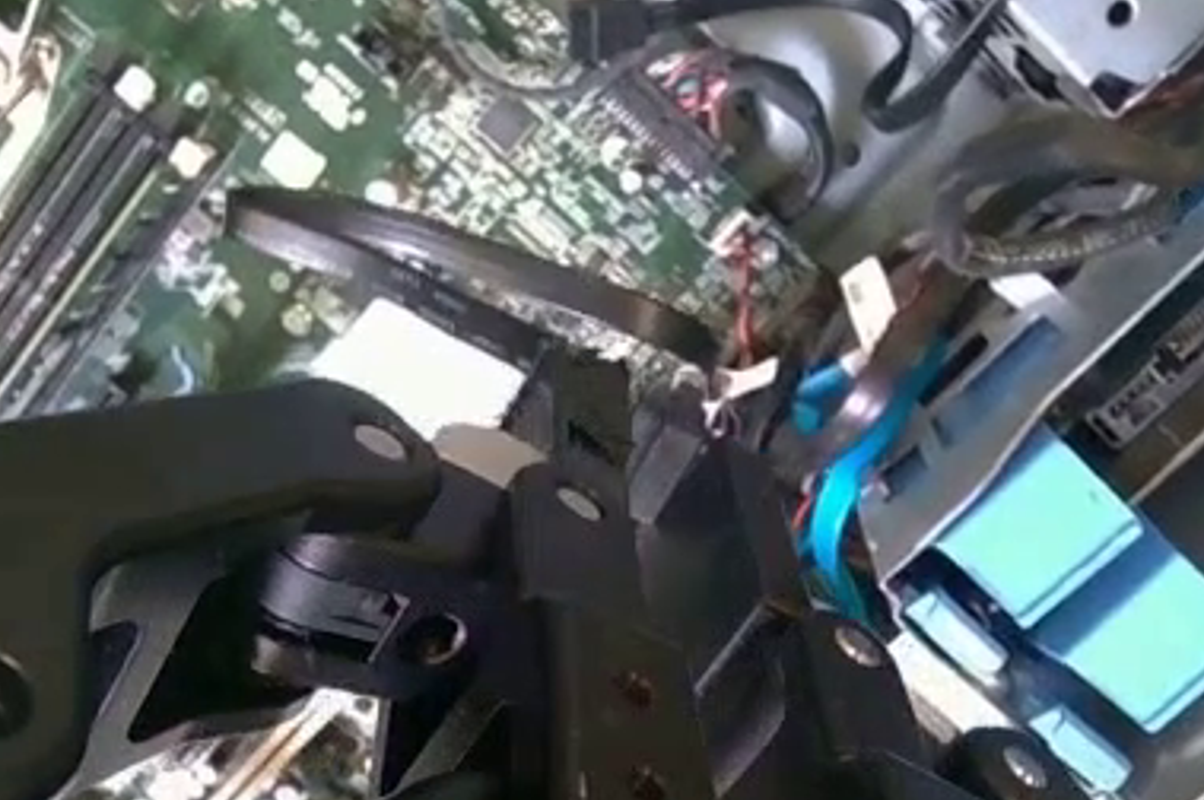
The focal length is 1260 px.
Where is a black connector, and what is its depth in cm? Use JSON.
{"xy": [611, 26], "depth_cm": 29.0}
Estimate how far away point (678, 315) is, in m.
0.214
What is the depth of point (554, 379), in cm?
13.5
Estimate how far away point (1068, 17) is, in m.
0.232
